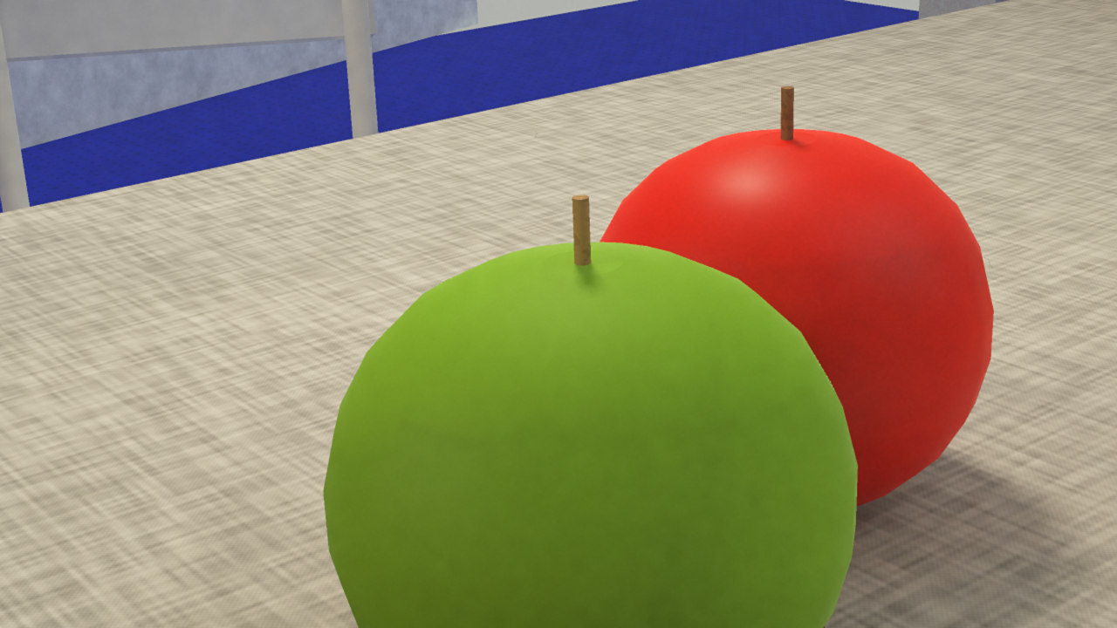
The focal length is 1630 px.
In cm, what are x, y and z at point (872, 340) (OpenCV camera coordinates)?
(5.6, 0.5, 29.3)

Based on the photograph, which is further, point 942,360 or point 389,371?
point 942,360

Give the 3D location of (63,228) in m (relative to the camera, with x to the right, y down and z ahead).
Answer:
(-0.165, -0.028, 0.543)

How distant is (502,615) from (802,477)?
0.151 ft

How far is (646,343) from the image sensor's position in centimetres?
22.6

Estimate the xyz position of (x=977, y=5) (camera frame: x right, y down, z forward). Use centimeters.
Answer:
(38.0, -28.0, 148.0)

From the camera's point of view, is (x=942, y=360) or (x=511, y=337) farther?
(x=942, y=360)

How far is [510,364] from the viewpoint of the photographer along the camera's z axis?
0.736 ft

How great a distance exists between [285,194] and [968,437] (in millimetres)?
288

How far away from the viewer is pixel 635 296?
23.3 cm

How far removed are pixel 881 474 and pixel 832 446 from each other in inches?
3.00

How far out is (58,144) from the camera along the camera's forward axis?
4.255 metres

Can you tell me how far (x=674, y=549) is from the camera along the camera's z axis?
0.217m

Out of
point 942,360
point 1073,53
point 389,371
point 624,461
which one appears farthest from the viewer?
point 1073,53

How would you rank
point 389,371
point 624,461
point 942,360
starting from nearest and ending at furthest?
point 624,461
point 389,371
point 942,360

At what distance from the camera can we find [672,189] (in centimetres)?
31.2

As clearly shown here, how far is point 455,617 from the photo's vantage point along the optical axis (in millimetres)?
223

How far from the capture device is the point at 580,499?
216 millimetres

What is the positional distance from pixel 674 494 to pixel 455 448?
3.0 cm

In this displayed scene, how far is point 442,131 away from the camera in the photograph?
65.0 centimetres

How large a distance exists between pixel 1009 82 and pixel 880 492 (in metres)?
0.420

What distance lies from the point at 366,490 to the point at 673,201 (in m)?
0.103
